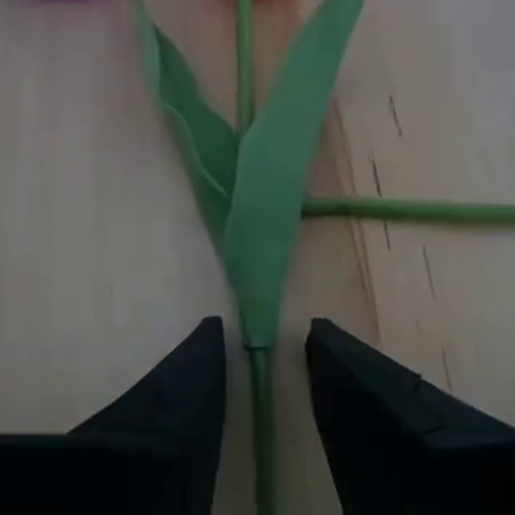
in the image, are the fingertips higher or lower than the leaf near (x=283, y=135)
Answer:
lower
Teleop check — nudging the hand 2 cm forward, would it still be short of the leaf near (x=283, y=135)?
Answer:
yes
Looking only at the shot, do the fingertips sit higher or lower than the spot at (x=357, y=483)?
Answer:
higher
